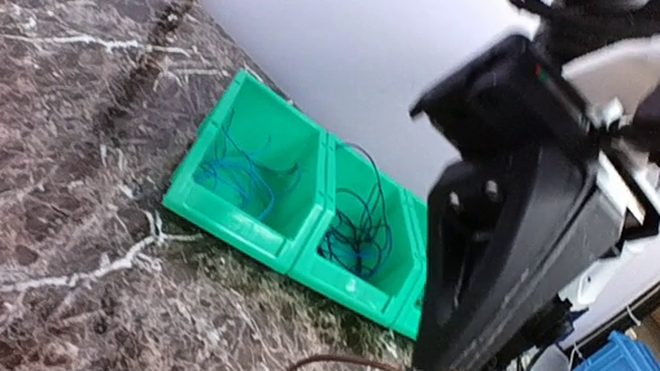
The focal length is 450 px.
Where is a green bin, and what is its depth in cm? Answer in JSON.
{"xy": [253, 180], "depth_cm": 45.5}
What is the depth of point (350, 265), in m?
0.482
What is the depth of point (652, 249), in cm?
68.6
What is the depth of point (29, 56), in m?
0.316
